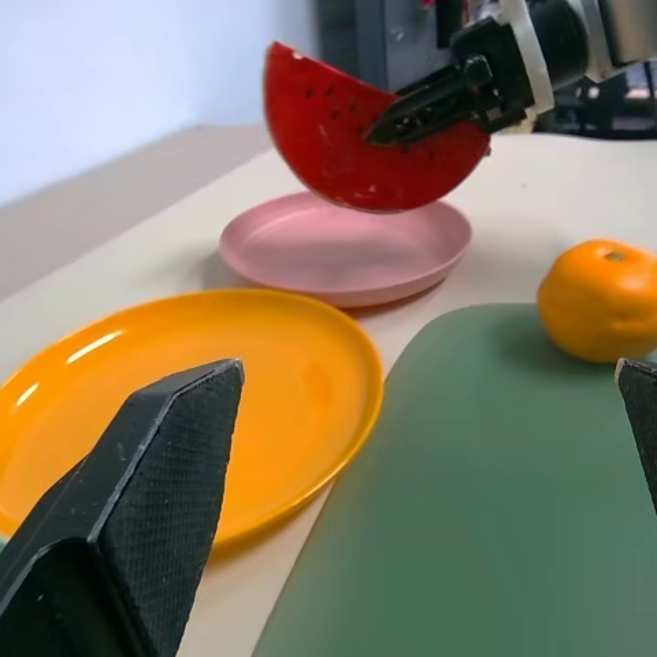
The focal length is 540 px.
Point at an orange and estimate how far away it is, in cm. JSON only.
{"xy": [608, 297], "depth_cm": 27.7}
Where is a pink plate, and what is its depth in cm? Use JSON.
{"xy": [349, 259], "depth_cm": 41.6}
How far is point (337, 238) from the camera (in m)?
0.45
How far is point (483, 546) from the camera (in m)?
0.21
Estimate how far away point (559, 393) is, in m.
0.28
